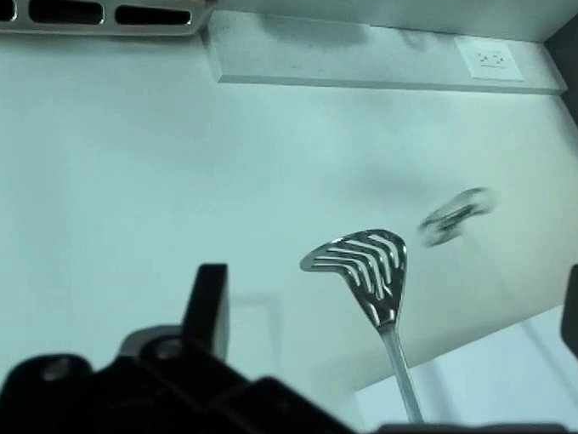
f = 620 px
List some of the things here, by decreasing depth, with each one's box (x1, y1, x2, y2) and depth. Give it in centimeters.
white electrical outlet: [456, 37, 524, 82]; 104.9 cm
slotted metal spatula: [300, 229, 422, 423]; 55.0 cm

